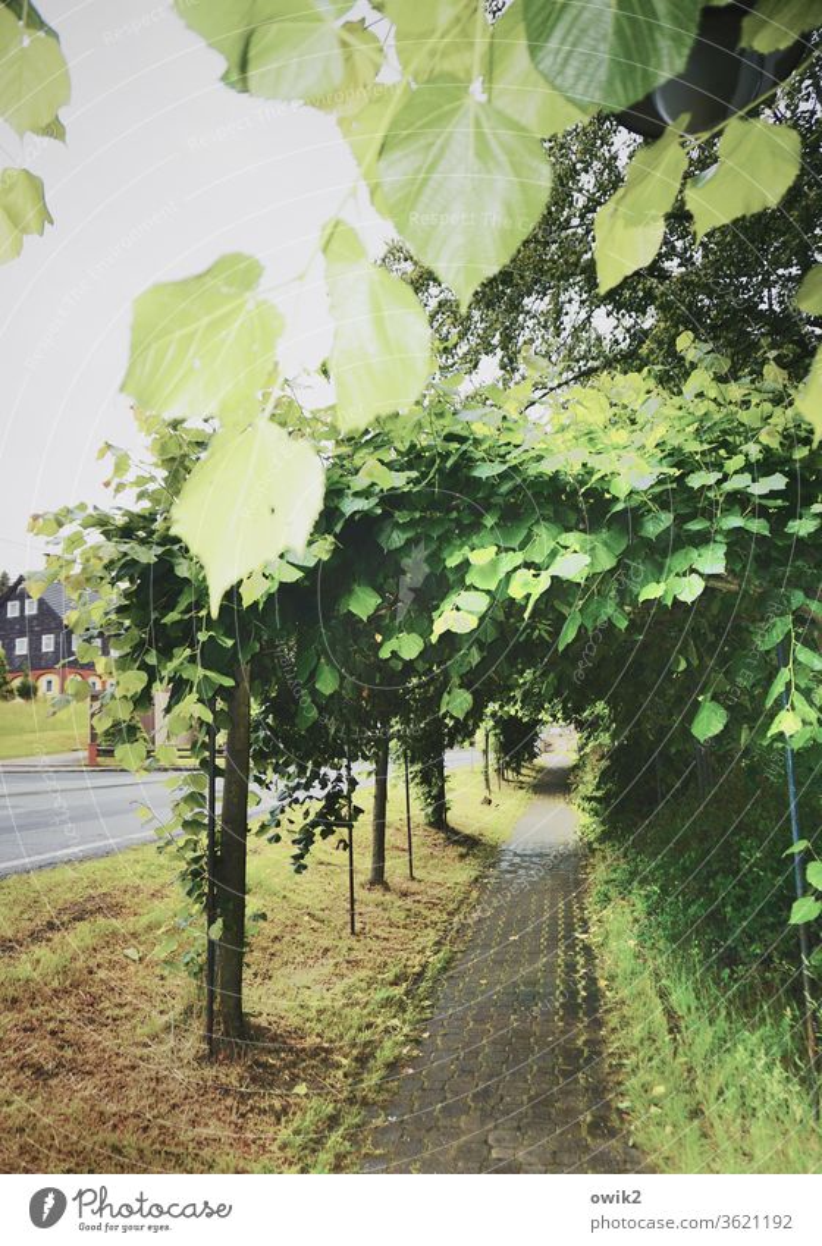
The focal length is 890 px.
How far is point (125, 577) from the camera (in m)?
3.49
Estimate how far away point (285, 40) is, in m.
1.22
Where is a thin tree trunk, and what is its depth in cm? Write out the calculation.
Pixel: (232, 862)
Endpoints: (229, 1041), (241, 665)
Size in the image = √((241 − 229)² + (1041 − 665)²) = 376 px
Physical size ≈ 190.0 cm
Distance from the camera = focal length × physical size ÷ size in the image = 890 × 190.0 ÷ 376 = 449.7 cm
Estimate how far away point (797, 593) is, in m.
3.32
